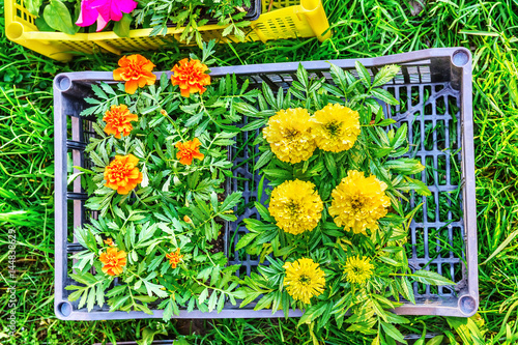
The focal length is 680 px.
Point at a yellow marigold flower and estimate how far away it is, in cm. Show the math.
Location: (358, 202)
Endpoints: (346, 229), (372, 175)
Apparent span = sqrt((372 - 346)^2 + (229 - 175)^2) = 60 px
Real span: about 7.4 cm
Depth = focal length * real span / apparent span = 680 * 7.4 / 60 = 83.9 cm
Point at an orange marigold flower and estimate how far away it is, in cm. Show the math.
Location: (135, 72)
Endpoints: (115, 69), (155, 76)
Apparent span = sqrt((155 - 115)^2 + (76 - 69)^2) = 41 px
Real span: about 5.9 cm
Depth = focal length * real span / apparent span = 680 * 5.9 / 41 = 97.9 cm
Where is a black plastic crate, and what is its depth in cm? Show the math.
Location: (421, 110)
Endpoints: (57, 188), (473, 169)
Apparent span = sqrt((473 - 57)^2 + (188 - 169)^2) = 416 px
Real span: about 65.3 cm
Depth = focal length * real span / apparent span = 680 * 65.3 / 416 = 106.7 cm
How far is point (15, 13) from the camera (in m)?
1.100
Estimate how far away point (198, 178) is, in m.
1.003
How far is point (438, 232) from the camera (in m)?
1.088
